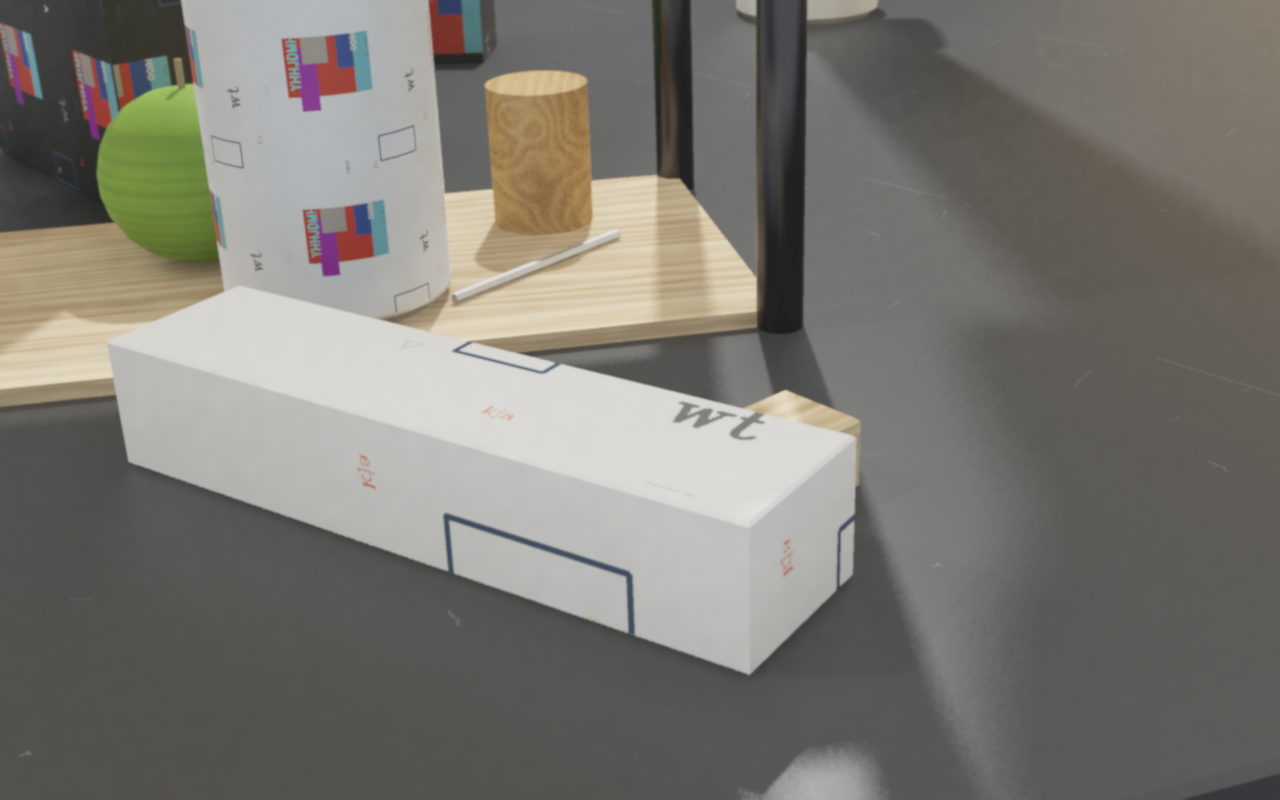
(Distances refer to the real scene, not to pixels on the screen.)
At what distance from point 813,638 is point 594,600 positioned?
0.05 m

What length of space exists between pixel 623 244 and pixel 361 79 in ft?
0.43

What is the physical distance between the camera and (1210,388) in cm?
46.1

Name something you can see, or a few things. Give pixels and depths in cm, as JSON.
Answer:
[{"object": "cylinder", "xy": [540, 152], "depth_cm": 57.3}]

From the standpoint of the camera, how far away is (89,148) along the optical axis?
64.6 cm

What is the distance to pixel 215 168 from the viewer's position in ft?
1.62

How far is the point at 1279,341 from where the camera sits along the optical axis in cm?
49.0

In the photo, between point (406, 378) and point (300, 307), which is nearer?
point (406, 378)

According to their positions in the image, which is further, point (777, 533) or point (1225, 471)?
point (1225, 471)

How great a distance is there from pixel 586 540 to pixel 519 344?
0.16m

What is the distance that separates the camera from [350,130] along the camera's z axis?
0.48 metres

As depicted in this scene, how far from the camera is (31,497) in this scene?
1.384ft

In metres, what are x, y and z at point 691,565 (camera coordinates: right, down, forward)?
(0.011, 0.035, 0.335)

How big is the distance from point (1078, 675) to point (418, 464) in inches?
6.04

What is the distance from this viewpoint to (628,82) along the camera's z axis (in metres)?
0.82

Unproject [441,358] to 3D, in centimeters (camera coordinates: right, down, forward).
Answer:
(-5.0, -1.0, 40.4)

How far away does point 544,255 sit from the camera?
56.6cm

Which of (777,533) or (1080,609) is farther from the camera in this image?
(1080,609)
